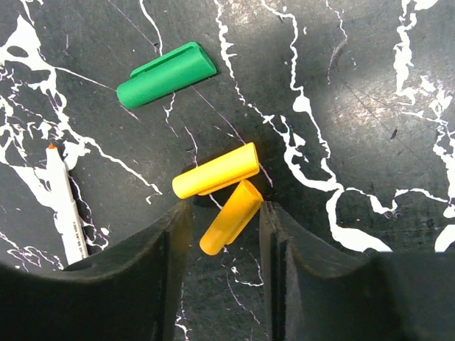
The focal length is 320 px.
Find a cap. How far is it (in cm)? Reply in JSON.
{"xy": [184, 65], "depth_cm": 12.1}
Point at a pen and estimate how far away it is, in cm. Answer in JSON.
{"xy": [65, 207], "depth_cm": 16.1}
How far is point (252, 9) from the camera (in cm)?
11.9
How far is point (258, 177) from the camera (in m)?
0.146
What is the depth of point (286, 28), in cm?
12.0
